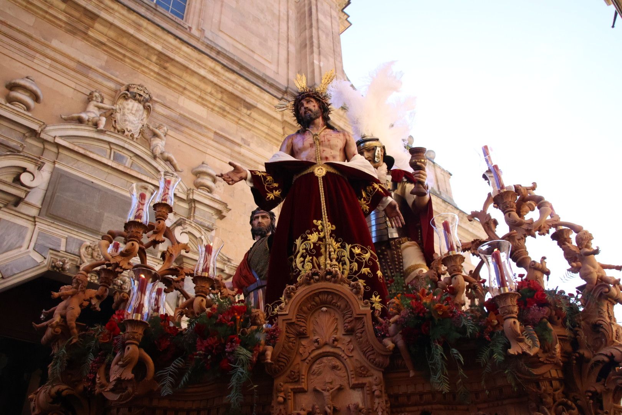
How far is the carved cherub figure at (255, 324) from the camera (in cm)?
270.1
